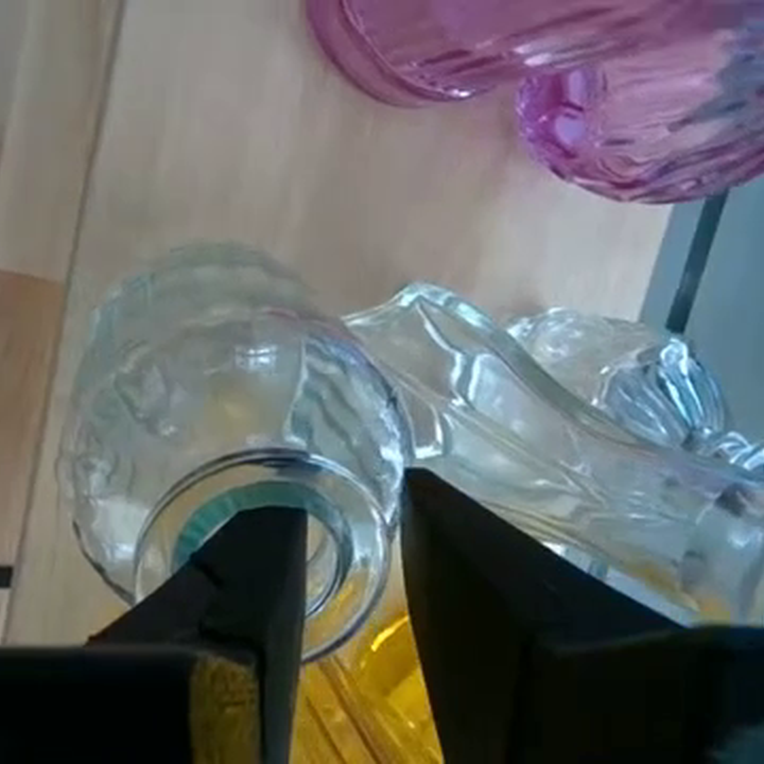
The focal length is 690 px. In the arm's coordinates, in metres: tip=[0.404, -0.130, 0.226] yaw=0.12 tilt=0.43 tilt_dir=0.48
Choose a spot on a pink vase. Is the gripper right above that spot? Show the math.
Pink vase: pixel (665, 124)
Going straight down, the gripper lands at: (110, 323)
Gap right in the image ≈ 0.102 m
Gap up in the image ≈ 0.067 m
Image right, in the arm's axes = (cos(yaw), sin(yaw)) = (cos(0.12), sin(0.12)) = (0.993, 0.120)
Image up, in the arm's axes = (-sin(yaw), cos(yaw)) = (-0.120, 0.993)
Move = gap right * image right + gap up * image up = 0.102 * (0.993, 0.120) + 0.067 * (-0.120, 0.993) = (0.093, 0.079) m
Goal = tip + move = (0.404, -0.130) + (0.093, 0.079) = (0.497, -0.051) m
Distance to move = sqrt(0.093^2 + 0.079^2) = 0.122 m
Lined up (within 0.02 m)? 0.122 >= 0.02, so no
